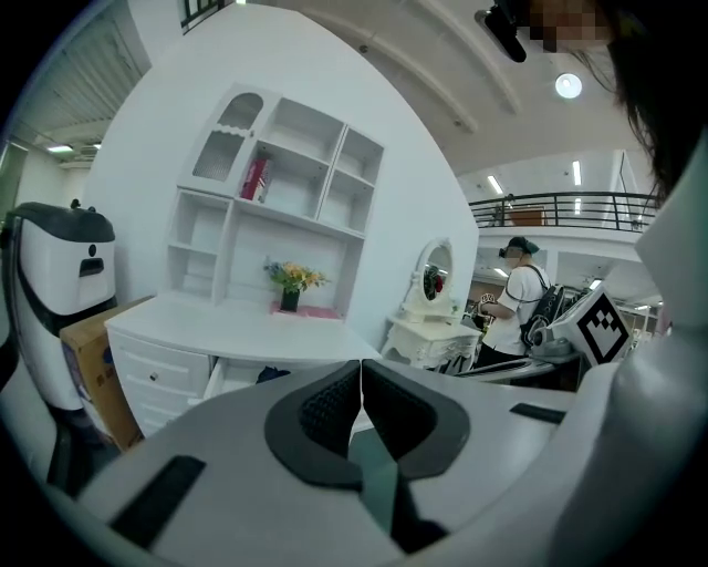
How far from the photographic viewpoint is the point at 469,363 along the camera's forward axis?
5.126 ft

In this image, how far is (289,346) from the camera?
554 millimetres

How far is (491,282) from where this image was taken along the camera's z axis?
4.736 m

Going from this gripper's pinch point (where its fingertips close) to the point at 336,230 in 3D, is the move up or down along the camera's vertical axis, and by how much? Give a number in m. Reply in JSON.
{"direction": "up", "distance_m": 0.335}

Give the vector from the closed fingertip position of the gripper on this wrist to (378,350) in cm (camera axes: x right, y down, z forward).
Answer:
(20.6, 58.9, 137.3)

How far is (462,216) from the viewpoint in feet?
6.160

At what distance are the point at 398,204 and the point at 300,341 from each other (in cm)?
127.0

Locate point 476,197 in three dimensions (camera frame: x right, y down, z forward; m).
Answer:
(3.623, -2.531, 4.089)

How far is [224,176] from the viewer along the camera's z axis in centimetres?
56.7

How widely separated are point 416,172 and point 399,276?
1008 millimetres

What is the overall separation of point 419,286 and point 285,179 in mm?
1389

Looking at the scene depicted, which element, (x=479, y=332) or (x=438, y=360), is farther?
(x=479, y=332)

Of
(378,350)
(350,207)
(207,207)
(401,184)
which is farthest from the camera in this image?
(378,350)

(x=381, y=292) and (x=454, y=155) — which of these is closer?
(x=381, y=292)

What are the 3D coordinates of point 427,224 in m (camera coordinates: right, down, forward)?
(0.709, -0.568, 1.532)

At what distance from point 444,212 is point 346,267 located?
4.483 feet

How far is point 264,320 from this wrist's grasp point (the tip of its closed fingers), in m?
0.735

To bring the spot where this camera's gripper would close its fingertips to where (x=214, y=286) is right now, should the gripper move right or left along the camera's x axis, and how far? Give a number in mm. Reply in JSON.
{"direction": "left", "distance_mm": 652}

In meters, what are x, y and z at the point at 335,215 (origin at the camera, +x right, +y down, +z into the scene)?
(-0.136, -0.450, 1.085)

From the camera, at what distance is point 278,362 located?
1.834 feet

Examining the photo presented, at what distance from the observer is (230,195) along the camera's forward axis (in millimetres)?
591

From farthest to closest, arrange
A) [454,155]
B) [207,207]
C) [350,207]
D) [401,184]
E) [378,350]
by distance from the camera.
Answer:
[454,155] → [378,350] → [401,184] → [350,207] → [207,207]

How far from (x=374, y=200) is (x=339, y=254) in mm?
420

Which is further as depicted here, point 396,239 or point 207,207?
point 396,239

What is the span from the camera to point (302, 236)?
1.001m

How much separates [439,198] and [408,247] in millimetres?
734

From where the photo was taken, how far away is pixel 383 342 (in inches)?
58.90
